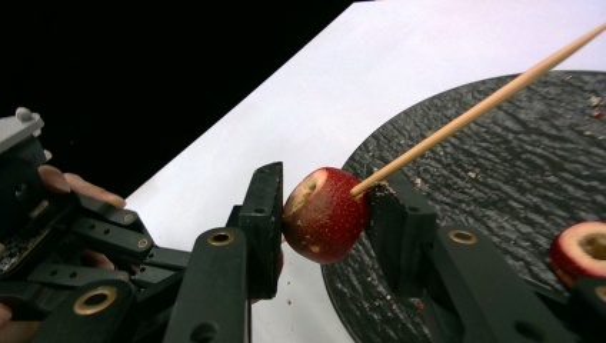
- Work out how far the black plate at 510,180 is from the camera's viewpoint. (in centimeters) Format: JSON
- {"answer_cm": 17.8}
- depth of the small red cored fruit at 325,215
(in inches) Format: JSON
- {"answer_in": 3.4}
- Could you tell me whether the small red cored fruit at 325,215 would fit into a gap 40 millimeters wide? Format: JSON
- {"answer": true}
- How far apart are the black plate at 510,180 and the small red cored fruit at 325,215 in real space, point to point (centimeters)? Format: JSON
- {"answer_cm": 14.6}
